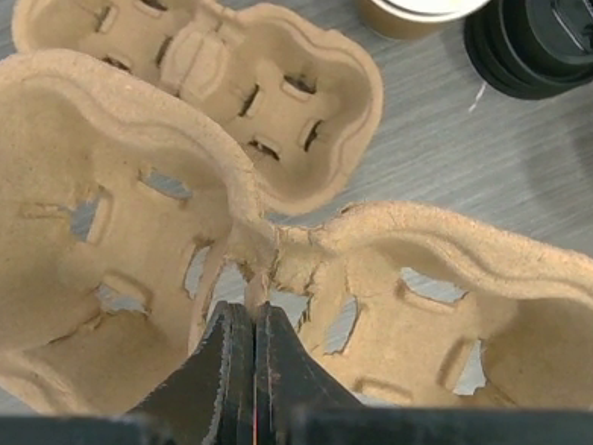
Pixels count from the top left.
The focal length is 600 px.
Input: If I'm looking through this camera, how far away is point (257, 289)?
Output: about 14.9 centimetres
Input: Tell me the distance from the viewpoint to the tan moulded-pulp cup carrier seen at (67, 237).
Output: about 20.2 centimetres
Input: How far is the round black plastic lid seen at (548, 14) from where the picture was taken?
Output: about 34.8 centimetres
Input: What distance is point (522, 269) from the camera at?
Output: about 14.6 centimetres
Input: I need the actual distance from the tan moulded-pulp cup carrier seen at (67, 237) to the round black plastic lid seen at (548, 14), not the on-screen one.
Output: about 29.3 centimetres
